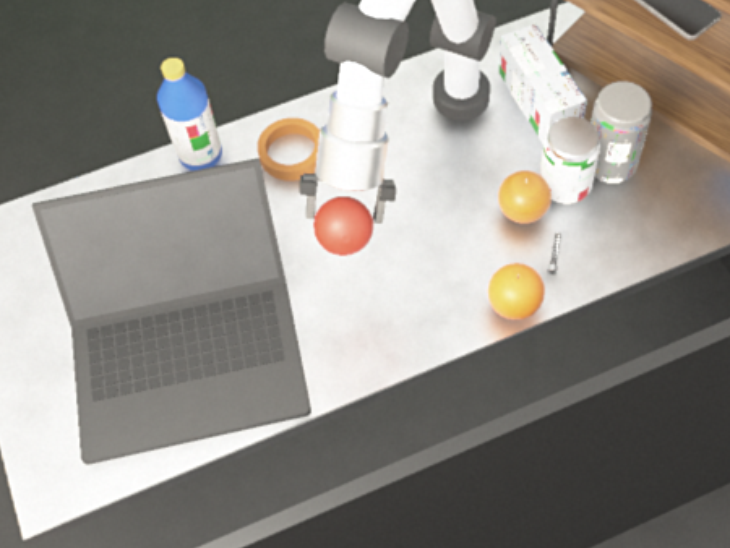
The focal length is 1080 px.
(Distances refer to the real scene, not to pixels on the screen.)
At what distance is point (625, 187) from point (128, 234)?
2.380 feet

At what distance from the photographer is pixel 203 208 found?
1.48m

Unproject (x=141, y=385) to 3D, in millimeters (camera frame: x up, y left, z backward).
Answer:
(-150, 302, -1476)

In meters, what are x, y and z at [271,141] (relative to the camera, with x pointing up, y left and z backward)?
(0.206, 0.145, -1.677)

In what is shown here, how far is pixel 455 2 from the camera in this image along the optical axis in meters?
1.41

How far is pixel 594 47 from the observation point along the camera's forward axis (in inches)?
67.61

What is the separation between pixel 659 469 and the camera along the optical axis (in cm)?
170.1

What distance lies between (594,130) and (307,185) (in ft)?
1.48

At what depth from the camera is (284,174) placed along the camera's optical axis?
1.63 metres

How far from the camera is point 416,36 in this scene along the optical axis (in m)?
2.61

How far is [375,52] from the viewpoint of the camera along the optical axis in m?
1.21

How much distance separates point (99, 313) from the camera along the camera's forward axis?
1524mm

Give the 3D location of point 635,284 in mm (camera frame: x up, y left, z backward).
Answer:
(-15, -383, -1521)

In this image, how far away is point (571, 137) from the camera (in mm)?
1508
